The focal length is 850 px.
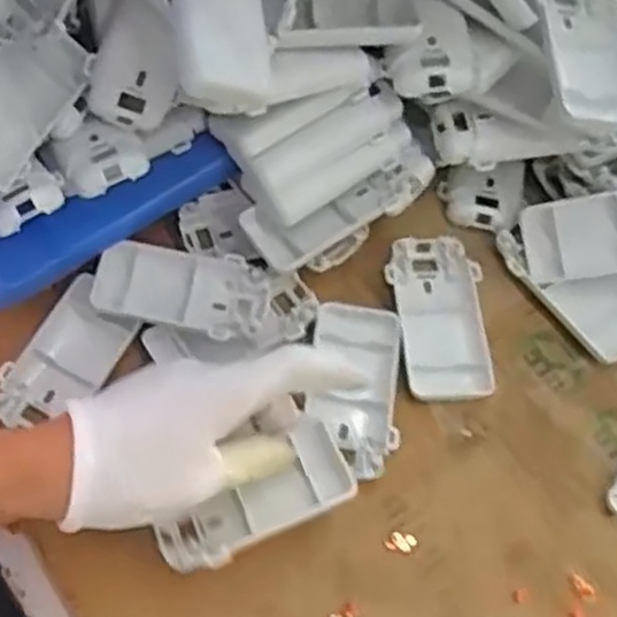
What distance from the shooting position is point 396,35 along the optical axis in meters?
0.435

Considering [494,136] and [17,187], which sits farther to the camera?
[494,136]

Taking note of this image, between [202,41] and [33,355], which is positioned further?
[33,355]

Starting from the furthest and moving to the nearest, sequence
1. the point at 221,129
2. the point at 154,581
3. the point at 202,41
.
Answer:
the point at 221,129
the point at 154,581
the point at 202,41

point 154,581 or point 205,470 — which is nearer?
point 205,470

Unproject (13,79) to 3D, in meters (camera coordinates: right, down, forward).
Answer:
(-0.148, -0.115, 0.410)

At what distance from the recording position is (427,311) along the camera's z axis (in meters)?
0.497

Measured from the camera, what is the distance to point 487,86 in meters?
0.480

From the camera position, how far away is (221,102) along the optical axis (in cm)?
39.8

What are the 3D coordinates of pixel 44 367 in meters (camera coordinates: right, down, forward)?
(-0.147, 0.033, 0.459)

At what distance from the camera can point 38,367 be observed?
1.496 ft

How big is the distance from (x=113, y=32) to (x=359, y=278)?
19.2 centimetres

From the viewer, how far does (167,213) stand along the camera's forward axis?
1.569 feet

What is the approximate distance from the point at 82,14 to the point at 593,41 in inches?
10.70

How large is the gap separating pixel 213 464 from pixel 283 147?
176 mm

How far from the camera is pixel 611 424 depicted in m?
0.488

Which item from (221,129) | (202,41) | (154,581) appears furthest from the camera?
(221,129)

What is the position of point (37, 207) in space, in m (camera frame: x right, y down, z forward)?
(-0.134, -0.050, 0.408)

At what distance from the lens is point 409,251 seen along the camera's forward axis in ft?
1.661

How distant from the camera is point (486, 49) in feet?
1.564

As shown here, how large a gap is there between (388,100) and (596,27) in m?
0.112

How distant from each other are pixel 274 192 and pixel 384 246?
0.251 feet

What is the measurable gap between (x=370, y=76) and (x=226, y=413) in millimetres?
202
